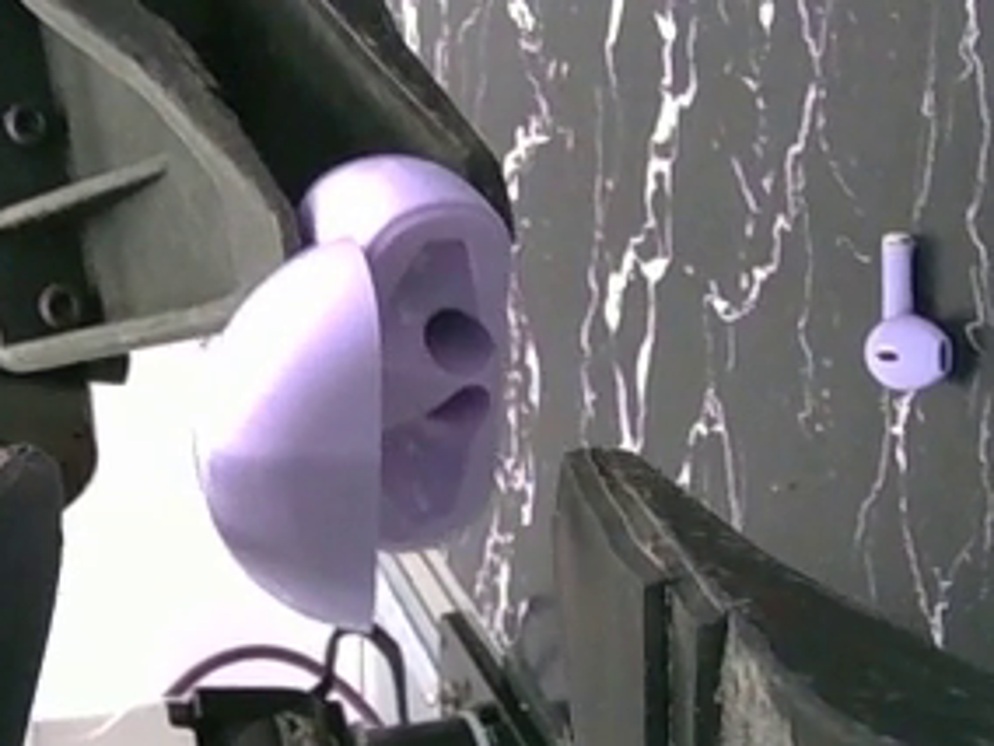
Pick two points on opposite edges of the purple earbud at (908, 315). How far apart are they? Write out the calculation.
Real size: about 3.3 cm
Edge pixels: (908, 236), (908, 390)
Apparent size = 390 - 236 = 154 px
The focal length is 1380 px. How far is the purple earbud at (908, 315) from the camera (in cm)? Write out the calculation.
Distance from the camera = focal length * real size / apparent size = 1380 * 3.3 / 154 = 29.6 cm
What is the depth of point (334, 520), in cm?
14.6
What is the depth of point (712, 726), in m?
0.09
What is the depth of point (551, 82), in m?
0.49
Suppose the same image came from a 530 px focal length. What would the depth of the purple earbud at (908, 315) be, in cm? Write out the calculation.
Distance from the camera = focal length * real size / apparent size = 530 * 3.3 / 154 = 11.4 cm
